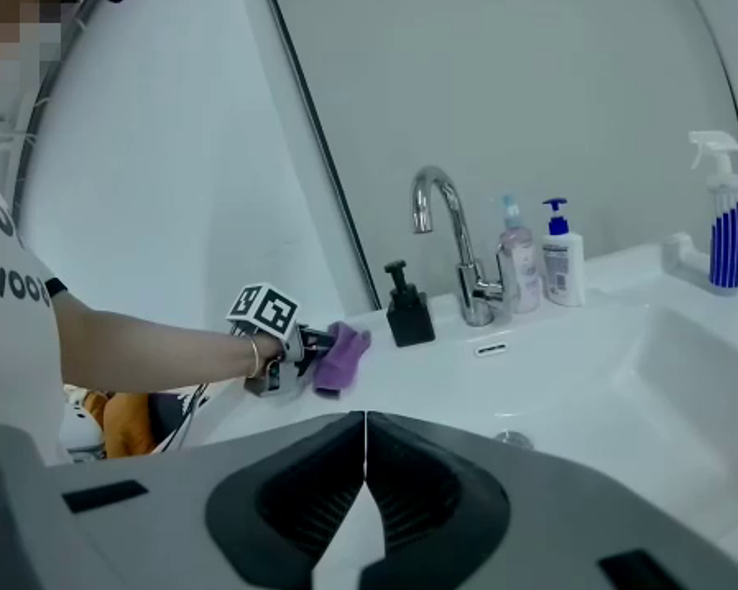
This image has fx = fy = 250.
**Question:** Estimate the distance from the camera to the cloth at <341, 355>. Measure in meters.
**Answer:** 0.421 m.

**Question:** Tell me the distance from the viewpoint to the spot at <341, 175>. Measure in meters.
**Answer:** 0.610 m.

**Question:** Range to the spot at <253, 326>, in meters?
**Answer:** 0.335 m.

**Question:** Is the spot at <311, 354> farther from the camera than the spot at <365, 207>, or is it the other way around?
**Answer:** The spot at <365, 207>.

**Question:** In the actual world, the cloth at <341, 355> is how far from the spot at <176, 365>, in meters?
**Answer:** 0.251 m.

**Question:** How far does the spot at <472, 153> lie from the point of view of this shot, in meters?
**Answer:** 0.527 m.

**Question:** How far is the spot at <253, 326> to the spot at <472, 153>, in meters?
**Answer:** 0.597 m.

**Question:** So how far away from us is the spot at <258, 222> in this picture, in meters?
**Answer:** 0.513 m.

